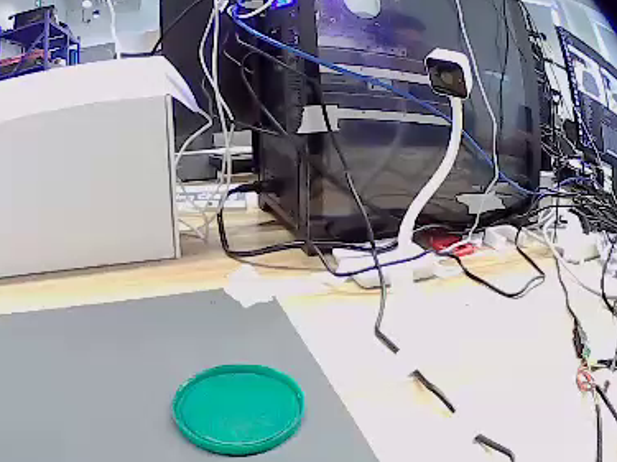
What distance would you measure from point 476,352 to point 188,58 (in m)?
0.58

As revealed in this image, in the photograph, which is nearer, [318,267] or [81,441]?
[81,441]

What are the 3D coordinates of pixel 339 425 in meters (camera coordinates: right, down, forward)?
(0.024, 0.122, 0.276)

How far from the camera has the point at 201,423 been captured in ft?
0.88

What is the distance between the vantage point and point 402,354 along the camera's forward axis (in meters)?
0.35

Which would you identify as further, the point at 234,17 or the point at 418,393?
the point at 234,17

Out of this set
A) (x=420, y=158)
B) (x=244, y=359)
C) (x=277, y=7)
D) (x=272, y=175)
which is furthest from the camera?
(x=272, y=175)

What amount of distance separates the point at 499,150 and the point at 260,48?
373 millimetres

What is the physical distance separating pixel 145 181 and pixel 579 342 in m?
0.51

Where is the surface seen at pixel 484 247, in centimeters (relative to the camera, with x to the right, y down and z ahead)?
(25.3, 1.6, 59.3)

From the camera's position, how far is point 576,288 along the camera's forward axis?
18.49 inches

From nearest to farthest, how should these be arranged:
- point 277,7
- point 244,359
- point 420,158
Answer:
point 244,359, point 277,7, point 420,158

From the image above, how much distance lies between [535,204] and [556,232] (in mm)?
93

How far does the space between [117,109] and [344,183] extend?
0.872 ft

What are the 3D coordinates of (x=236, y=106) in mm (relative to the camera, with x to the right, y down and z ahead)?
(-98, -182, 645)

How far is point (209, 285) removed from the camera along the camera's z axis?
464 millimetres

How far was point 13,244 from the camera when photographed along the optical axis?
0.45m

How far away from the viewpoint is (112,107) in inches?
17.45

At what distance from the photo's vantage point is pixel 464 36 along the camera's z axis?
0.53 meters

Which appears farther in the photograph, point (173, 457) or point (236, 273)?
point (236, 273)

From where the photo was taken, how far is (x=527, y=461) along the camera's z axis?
0.728 feet

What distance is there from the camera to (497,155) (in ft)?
2.01

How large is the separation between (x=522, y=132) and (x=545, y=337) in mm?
388
